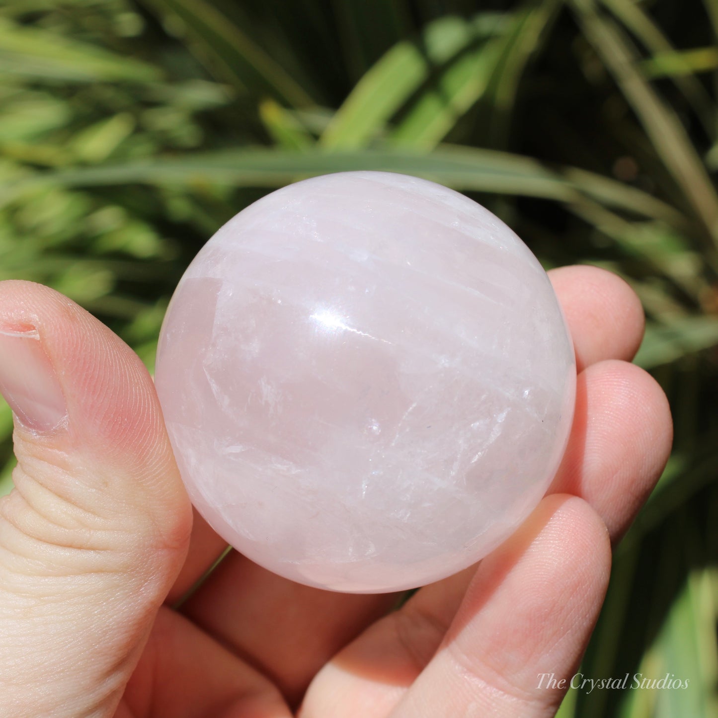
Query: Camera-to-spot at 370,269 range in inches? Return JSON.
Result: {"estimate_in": 5.4}
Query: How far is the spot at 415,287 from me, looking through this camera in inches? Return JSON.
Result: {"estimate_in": 5.4}
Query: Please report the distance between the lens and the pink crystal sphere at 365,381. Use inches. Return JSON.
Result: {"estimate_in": 5.2}
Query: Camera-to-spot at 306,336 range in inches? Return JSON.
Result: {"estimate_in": 5.3}
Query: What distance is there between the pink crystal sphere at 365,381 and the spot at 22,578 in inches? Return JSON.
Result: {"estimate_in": 2.1}
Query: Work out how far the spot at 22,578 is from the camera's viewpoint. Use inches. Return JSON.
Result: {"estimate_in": 5.5}
